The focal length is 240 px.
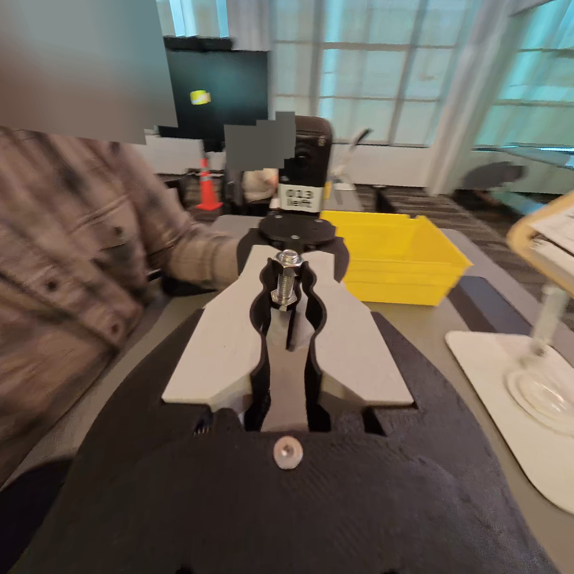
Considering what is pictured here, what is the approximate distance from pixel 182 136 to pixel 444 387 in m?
4.229

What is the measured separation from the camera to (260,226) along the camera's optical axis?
220 millimetres

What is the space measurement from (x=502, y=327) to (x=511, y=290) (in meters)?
0.146

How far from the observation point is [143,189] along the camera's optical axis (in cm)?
34.7

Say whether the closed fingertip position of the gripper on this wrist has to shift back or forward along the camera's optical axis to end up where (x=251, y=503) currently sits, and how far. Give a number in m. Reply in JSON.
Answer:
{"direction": "back", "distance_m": 0.110}

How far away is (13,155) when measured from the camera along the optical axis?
21.7cm

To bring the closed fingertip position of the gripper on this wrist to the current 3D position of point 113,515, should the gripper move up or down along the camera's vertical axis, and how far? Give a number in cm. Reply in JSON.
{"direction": "down", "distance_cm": 5.4}

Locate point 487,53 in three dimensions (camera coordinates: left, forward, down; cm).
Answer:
(-296.1, 355.2, -344.1)

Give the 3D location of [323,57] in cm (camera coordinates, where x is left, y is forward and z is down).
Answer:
(-60.5, 397.6, -379.3)

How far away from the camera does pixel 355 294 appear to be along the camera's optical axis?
0.455m

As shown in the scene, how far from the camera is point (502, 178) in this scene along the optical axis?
4136mm

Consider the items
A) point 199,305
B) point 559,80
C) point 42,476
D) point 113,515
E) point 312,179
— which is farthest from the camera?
point 559,80

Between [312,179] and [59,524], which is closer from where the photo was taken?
[59,524]

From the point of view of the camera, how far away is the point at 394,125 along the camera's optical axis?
4480 mm

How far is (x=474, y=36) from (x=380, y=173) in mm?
2172

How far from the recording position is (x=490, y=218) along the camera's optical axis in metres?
3.830

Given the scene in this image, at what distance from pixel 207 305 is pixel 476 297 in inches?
22.62

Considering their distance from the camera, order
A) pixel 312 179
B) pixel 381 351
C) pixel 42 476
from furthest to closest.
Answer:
pixel 42 476, pixel 312 179, pixel 381 351

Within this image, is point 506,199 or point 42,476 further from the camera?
point 506,199

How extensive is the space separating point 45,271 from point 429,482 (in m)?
0.337

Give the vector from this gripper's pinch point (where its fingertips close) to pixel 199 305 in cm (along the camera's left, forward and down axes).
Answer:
(16.2, 29.2, 4.9)

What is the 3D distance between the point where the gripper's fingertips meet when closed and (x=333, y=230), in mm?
87

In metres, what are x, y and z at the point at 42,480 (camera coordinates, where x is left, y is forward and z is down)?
(0.232, 0.228, 0.183)

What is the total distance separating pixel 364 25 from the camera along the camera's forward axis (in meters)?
3.732

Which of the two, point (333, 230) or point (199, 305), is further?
point (199, 305)

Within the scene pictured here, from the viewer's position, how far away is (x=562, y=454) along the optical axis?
0.268 m

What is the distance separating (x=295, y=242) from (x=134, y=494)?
18.2 centimetres
